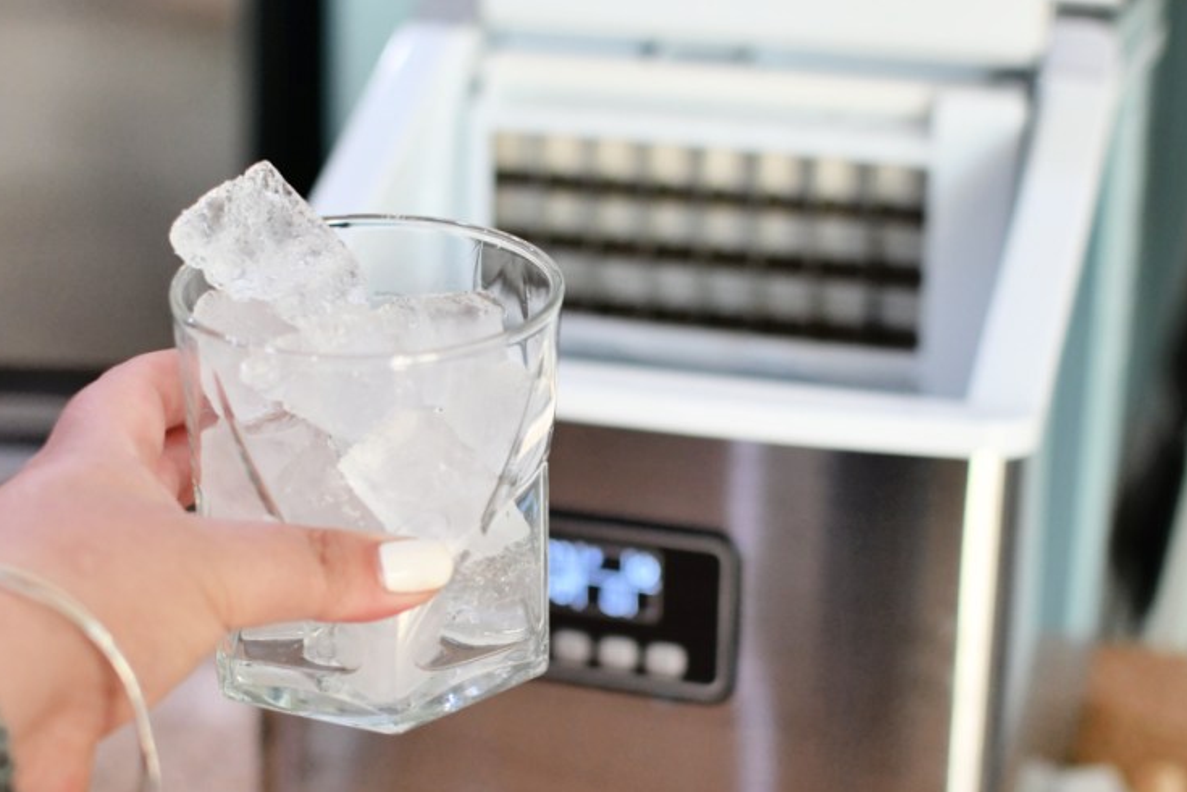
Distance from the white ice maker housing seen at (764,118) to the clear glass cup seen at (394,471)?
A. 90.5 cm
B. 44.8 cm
B. 44.8 cm

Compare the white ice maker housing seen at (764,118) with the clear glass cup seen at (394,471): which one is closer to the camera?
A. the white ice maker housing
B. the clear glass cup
B. the clear glass cup

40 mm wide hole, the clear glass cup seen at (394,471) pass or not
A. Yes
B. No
B. No

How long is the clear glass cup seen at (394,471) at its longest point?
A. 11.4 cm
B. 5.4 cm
A. 11.4 cm

